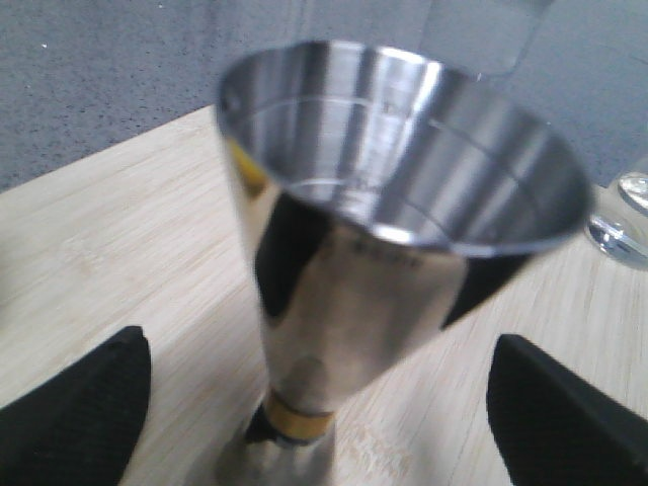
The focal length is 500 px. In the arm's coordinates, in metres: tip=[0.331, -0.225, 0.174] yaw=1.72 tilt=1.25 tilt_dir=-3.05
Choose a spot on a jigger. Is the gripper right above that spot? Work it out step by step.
Jigger: at (397, 187)
Where the gripper would land: (322, 364)
Offset right in the picture ≈ 0.002 m
Offset up in the picture ≈ -0.001 m
Picture right, in the arm's axes = (cos(yaw), sin(yaw)) = (cos(1.72), sin(1.72)) = (-0.149, 0.989)
Picture up, in the arm's axes = (-sin(yaw), cos(yaw)) = (-0.989, -0.149)
Move = offset right * picture right + offset up * picture up = 0.002 * (-0.149, 0.989) + (-0.001) * (-0.989, -0.149) = (0.001, 0.002) m
New position = tip + move = (0.331, -0.225) + (0.001, 0.002) = (0.332, -0.223) m
Distance to move = sqrt(0.001^2 + 0.002^2) = 0.002 m
Lined up (within 0.02 m)? 0.002 < 0.02, so yes
